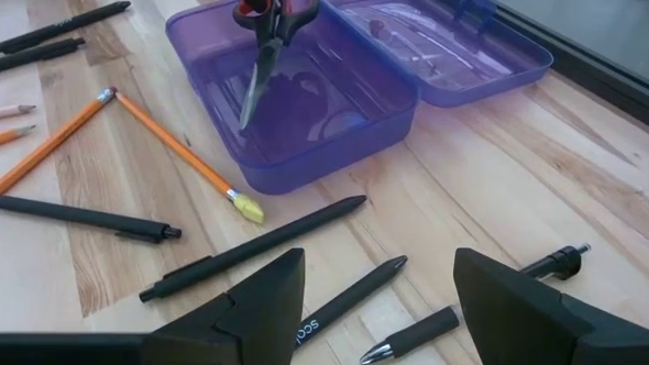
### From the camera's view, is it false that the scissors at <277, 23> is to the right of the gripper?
Yes

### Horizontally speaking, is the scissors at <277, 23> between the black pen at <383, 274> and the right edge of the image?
No

